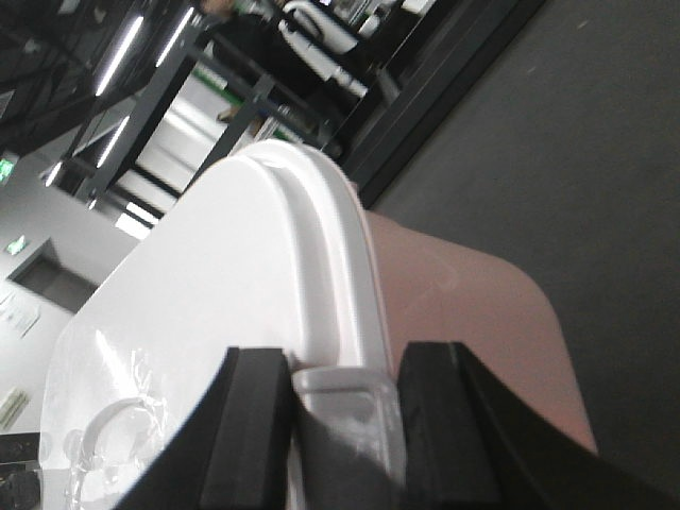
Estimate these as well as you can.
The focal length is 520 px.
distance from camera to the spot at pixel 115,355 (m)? Approx. 0.218 metres
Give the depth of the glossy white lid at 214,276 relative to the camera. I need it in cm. Approx. 17.2 centimetres
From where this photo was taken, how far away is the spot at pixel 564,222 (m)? Approx. 0.525 metres
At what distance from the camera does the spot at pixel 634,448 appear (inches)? Approx. 13.6 inches
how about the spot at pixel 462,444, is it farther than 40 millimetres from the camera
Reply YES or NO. YES
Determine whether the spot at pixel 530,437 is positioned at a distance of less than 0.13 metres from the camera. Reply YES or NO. YES
